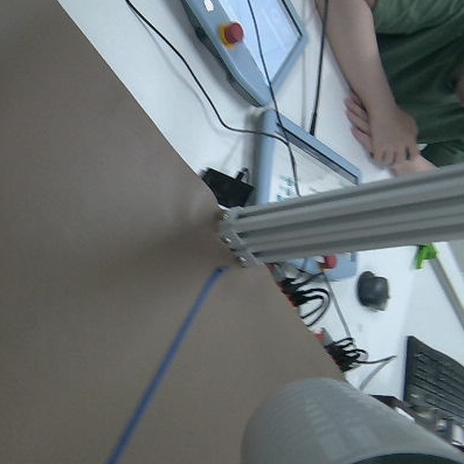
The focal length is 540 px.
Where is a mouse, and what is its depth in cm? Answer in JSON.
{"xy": [372, 288], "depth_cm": 103.5}
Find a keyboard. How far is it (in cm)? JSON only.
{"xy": [437, 381], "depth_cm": 127.4}
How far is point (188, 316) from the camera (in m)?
0.545
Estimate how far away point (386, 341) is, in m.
1.122
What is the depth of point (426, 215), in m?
0.440
